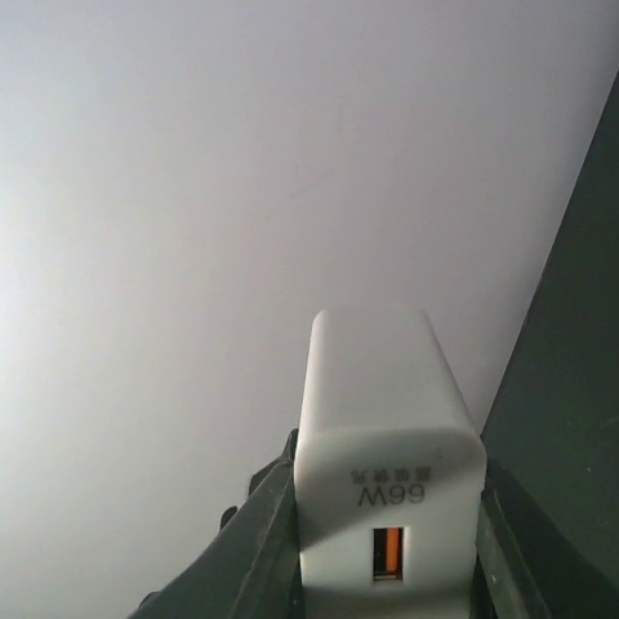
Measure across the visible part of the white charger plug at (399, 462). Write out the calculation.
Physical size: about 2.7 cm
Edge pixels: (294, 462), (485, 462)
Size in pixels = 485 - 294 = 191 px
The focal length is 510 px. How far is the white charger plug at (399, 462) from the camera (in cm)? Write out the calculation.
Distance from the camera = focal length * physical size / size in pixels = 510 * 2.7 / 191 = 7.2 cm
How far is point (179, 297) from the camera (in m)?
0.589
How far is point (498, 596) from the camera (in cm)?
7.4
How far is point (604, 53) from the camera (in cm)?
64.8
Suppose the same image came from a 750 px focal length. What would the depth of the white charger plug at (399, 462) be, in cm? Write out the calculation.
Distance from the camera = focal length * physical size / size in pixels = 750 * 2.7 / 191 = 10.6 cm
